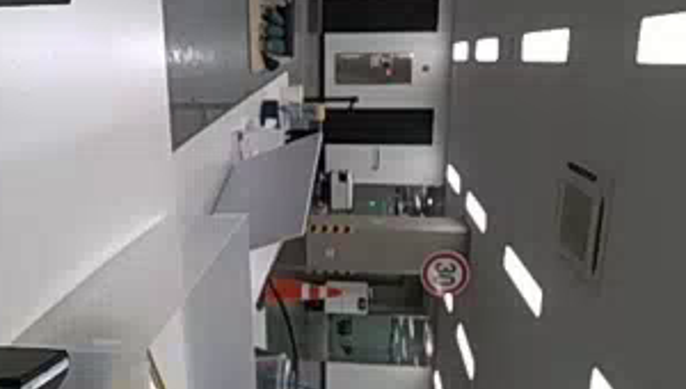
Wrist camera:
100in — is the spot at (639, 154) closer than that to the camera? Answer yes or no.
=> No
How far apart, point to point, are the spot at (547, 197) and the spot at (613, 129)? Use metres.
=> Around 1.399m
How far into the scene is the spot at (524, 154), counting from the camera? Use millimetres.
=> Around 5632mm
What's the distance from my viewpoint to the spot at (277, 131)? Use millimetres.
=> Around 1406mm
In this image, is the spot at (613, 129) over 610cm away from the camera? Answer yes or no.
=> No
